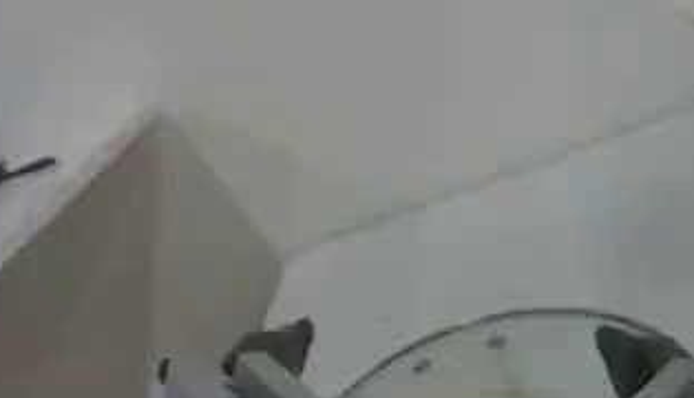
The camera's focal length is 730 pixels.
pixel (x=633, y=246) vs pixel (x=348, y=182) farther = pixel (x=348, y=182)
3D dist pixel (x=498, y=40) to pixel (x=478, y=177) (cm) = 14.4
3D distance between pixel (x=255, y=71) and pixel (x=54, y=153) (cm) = 19.4
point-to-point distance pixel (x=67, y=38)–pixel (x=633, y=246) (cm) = 54.8
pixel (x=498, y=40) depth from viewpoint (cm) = 67.8
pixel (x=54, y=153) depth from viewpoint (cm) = 67.3
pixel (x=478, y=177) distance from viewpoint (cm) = 74.1
